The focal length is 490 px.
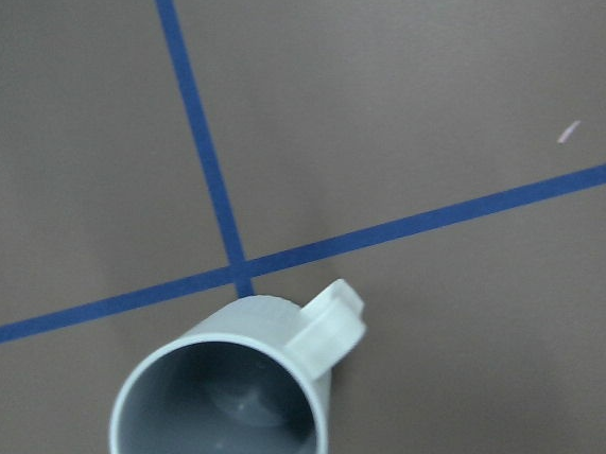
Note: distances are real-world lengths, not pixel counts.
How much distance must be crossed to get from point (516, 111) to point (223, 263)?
0.180 m

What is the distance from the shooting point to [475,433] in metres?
0.269

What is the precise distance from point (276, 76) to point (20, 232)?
177mm

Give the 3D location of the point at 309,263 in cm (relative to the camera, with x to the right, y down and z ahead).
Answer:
(0.4, 2.0, 27.5)

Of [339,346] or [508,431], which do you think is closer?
[339,346]

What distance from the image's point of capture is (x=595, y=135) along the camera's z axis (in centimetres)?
25.5

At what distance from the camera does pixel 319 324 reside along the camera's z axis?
7.52 inches

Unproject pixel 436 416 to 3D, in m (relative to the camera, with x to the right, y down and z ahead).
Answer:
(0.073, 0.104, 0.271)

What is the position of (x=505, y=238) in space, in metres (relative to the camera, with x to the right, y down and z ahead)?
(0.108, 0.006, 0.263)

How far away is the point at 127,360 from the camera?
0.289m

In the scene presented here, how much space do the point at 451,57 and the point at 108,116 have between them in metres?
0.195

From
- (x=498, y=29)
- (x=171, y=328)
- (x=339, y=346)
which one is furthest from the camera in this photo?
(x=171, y=328)

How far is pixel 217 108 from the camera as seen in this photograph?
27.6cm

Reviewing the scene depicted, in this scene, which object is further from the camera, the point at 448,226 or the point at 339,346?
the point at 448,226

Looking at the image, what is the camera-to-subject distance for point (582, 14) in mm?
253

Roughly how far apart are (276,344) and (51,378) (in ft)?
0.605

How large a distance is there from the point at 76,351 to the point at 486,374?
0.768ft

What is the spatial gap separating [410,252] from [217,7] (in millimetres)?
174

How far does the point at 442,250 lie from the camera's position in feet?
0.875

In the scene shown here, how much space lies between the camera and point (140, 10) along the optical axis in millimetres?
278

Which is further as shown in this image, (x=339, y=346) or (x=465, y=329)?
(x=465, y=329)

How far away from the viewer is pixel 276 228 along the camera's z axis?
276 mm

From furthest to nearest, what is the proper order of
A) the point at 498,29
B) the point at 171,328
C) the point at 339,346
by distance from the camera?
the point at 171,328 > the point at 498,29 > the point at 339,346
